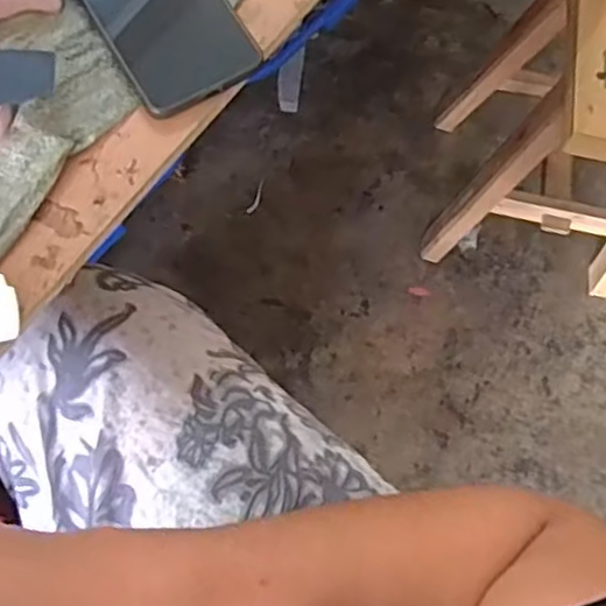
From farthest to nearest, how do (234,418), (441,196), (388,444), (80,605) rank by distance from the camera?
(441,196) > (388,444) > (234,418) > (80,605)

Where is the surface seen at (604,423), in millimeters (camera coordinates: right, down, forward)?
(435, 170, 1136)

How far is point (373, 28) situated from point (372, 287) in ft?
1.533

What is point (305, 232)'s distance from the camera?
1.182 metres

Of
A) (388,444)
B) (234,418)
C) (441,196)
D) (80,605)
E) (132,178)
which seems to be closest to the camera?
(80,605)

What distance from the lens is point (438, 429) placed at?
110.9cm

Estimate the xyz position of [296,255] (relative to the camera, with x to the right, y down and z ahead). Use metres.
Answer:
(-0.012, -0.077, 1.170)

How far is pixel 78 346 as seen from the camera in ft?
1.770

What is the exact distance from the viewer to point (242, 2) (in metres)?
0.458

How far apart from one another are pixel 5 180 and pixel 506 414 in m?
0.879

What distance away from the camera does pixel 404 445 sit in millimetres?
1099

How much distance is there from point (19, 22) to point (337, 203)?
0.793 m

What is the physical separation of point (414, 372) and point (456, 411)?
0.081 meters

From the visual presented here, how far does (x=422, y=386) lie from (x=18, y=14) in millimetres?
823

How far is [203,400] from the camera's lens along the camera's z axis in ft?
1.719

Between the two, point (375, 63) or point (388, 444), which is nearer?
point (388, 444)

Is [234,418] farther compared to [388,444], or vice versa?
[388,444]

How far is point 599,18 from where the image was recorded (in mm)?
806

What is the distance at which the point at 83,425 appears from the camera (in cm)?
52.7

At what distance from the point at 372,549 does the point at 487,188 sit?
730 mm

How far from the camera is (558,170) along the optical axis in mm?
1054

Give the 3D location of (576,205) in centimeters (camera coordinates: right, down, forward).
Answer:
(37.2, -13.7, 103.8)

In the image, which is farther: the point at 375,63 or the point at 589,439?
the point at 375,63
